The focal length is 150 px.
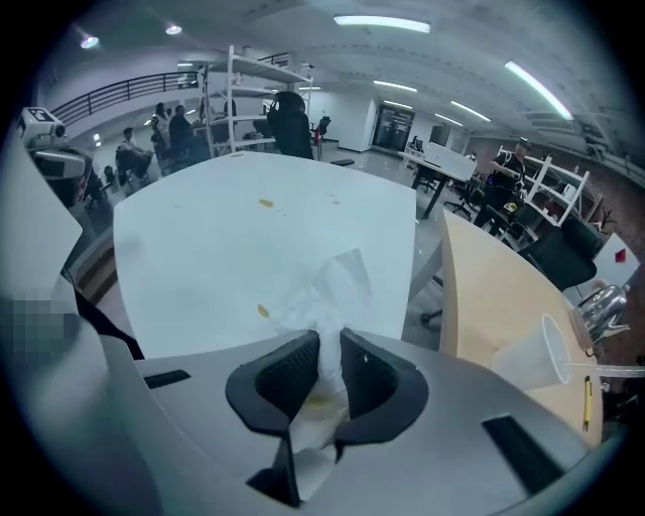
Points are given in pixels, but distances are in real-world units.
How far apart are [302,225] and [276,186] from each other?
15.7 centimetres

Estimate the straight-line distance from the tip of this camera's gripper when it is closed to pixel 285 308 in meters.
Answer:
0.039

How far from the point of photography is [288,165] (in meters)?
0.424

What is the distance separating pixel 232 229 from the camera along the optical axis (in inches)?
7.35

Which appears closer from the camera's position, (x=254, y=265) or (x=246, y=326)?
(x=246, y=326)

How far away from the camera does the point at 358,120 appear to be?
4412 mm

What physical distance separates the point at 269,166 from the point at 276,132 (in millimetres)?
842

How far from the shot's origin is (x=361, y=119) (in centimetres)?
435.4

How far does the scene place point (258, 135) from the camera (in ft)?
6.449

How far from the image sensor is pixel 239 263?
149mm

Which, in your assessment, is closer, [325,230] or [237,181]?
[325,230]

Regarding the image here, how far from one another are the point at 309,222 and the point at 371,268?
0.357ft

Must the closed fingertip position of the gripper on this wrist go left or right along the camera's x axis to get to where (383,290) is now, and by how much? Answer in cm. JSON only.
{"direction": "right", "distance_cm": 6.1}

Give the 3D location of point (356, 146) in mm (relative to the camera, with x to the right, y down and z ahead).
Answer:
(1021, -4232, 5097)

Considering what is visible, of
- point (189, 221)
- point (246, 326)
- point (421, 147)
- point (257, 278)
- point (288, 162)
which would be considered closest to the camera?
point (246, 326)

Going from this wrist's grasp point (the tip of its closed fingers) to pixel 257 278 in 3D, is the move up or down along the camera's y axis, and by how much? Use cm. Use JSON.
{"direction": "up", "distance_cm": 3.1}

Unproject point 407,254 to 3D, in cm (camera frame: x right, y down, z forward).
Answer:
(10.3, -0.2, 18.8)

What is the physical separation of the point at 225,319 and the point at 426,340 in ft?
3.714

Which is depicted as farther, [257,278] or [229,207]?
[229,207]

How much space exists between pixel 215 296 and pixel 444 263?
33.2 cm

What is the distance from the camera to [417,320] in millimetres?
910

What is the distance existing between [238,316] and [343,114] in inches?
266.68

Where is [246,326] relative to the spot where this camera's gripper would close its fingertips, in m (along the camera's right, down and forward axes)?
(-0.060, 0.003, 0.001)

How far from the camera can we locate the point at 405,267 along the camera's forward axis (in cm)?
17.1

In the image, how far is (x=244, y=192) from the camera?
267mm

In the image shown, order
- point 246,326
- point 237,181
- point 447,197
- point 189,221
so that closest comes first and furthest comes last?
1. point 246,326
2. point 189,221
3. point 237,181
4. point 447,197

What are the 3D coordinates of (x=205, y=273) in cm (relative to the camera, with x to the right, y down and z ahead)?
(-13.1, 1.8, 13.4)
